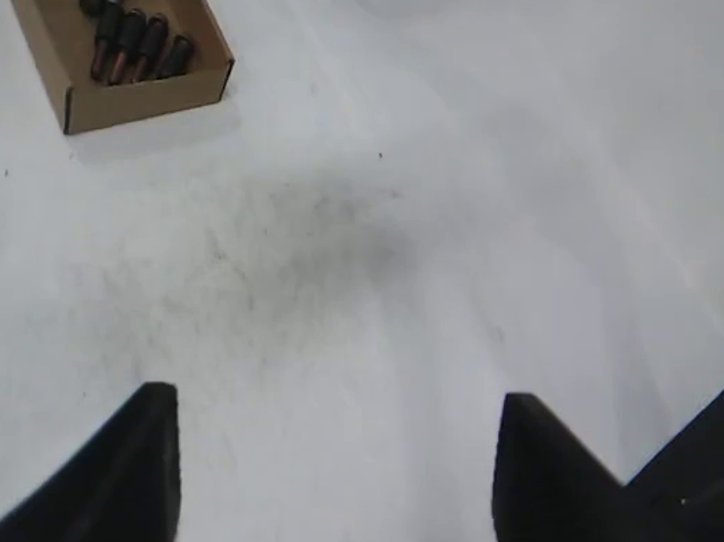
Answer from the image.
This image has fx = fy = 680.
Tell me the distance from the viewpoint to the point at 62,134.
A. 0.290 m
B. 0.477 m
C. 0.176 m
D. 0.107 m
B. 0.477 m
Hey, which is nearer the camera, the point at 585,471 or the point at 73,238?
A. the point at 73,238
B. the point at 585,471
B. the point at 585,471
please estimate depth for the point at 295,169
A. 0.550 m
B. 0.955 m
A. 0.550 m
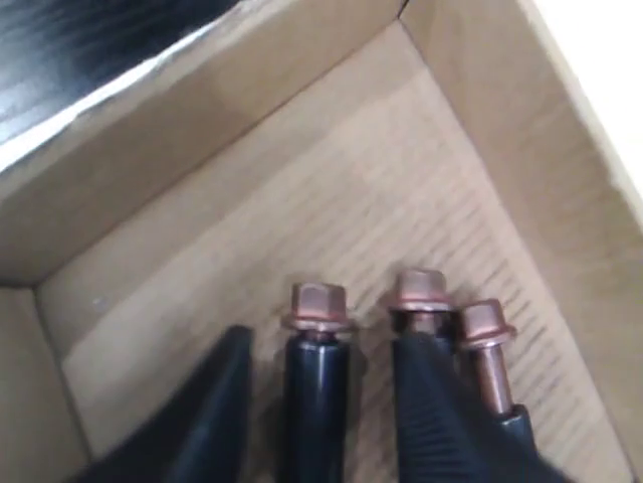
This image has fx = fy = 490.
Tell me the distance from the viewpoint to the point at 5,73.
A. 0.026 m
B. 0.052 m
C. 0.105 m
C. 0.105 m
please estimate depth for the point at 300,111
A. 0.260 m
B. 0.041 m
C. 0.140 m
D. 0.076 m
C. 0.140 m
